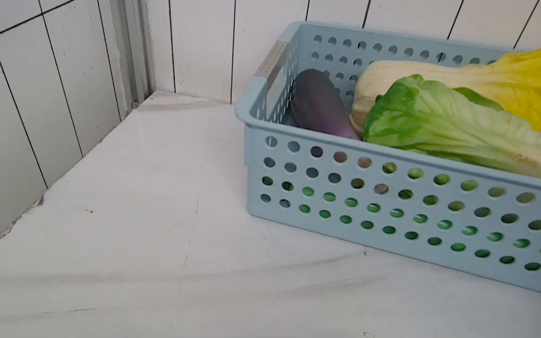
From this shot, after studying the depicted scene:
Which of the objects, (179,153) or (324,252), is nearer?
(324,252)

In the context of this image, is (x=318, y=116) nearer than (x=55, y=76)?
Yes

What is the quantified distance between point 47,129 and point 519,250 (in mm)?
429

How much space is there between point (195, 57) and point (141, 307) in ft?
1.068

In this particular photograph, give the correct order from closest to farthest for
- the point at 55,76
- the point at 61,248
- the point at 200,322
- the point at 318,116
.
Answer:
the point at 200,322 → the point at 61,248 → the point at 318,116 → the point at 55,76

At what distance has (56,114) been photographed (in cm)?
38.5

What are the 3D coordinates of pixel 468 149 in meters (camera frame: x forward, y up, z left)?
(0.249, 0.009, -0.120)

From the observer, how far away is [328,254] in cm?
25.9

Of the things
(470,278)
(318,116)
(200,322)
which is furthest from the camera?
(318,116)

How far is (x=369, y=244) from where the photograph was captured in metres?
0.268

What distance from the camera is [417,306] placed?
0.774 ft

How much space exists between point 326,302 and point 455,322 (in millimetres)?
78

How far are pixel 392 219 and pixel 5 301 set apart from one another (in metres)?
0.253

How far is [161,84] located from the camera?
18.80 inches

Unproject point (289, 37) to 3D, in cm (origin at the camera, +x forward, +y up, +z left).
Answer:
(38.5, 12.0, -1.5)

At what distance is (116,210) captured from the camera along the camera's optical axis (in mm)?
263

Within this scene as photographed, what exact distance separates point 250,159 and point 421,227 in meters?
0.120

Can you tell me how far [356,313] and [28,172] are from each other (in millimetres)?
345

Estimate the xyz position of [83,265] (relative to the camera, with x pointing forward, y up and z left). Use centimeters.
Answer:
(22.0, -6.1, 12.6)

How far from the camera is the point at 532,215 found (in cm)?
23.2

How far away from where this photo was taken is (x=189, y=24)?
438 mm

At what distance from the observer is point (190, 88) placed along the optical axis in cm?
47.3

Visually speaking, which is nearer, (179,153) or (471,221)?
(471,221)
